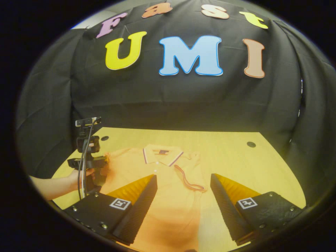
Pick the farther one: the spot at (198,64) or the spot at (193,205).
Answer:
the spot at (198,64)
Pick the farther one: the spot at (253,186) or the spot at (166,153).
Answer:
the spot at (166,153)
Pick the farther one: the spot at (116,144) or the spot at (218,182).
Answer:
the spot at (116,144)
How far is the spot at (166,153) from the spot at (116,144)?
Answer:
29.6 centimetres
